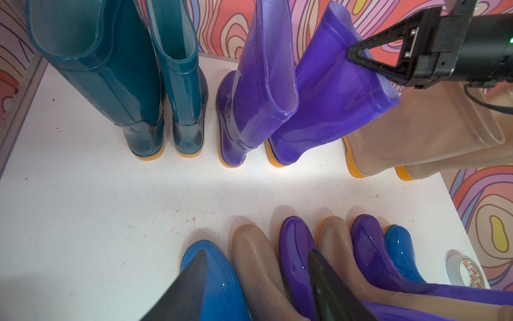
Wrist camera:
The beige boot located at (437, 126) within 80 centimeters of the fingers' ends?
Yes.
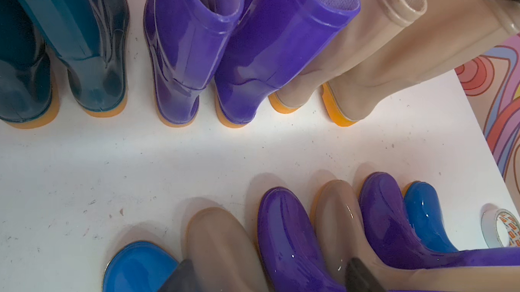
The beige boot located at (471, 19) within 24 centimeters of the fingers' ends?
No.
